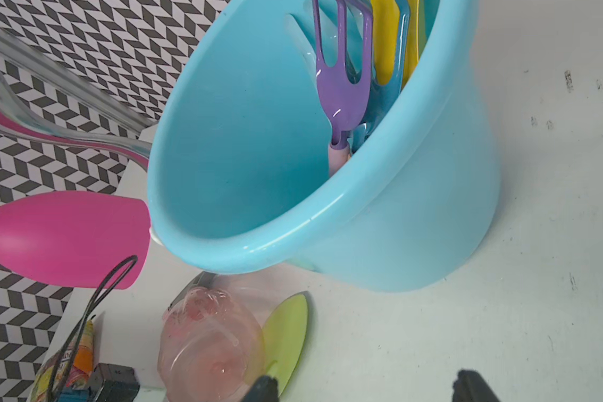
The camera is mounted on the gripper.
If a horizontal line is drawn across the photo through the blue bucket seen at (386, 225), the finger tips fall below it.
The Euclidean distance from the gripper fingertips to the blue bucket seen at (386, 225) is 0.089 m.
